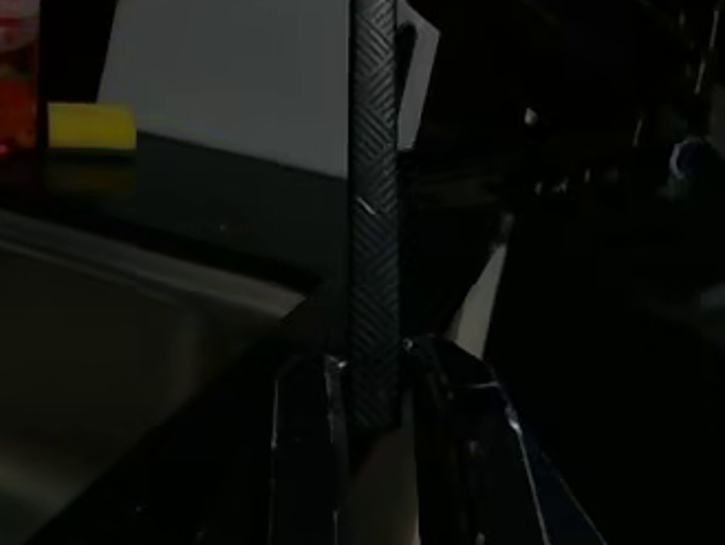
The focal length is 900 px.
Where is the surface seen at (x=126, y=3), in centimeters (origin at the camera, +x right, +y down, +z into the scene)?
(-21.7, -24.7, 79.3)

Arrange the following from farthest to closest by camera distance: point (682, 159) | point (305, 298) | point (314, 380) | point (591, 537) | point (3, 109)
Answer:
point (3, 109) > point (305, 298) > point (682, 159) > point (314, 380) > point (591, 537)

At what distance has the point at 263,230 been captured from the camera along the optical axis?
624 mm

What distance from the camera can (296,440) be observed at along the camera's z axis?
89mm

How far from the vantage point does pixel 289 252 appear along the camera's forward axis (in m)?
0.59

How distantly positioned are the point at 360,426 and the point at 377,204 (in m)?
0.03

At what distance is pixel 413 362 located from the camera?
0.335 ft

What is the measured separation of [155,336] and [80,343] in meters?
0.06

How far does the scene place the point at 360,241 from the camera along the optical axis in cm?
10.8

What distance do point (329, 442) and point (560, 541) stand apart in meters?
0.02

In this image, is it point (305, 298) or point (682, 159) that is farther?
point (305, 298)

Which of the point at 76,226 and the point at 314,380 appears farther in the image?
the point at 76,226

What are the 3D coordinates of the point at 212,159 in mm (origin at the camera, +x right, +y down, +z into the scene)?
(-131, -98, 762)

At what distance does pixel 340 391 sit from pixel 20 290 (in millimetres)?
553

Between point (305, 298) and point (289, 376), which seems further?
point (305, 298)

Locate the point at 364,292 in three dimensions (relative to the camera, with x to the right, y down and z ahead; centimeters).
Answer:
(0.0, 0.2, 10.8)

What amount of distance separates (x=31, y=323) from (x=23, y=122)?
176mm

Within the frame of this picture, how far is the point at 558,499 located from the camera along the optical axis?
80 millimetres

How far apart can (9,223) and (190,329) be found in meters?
0.16

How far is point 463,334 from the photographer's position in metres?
0.55

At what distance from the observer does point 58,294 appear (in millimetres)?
596

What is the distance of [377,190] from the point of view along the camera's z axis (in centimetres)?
10.6

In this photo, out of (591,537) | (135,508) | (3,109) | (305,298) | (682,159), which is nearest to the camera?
(591,537)
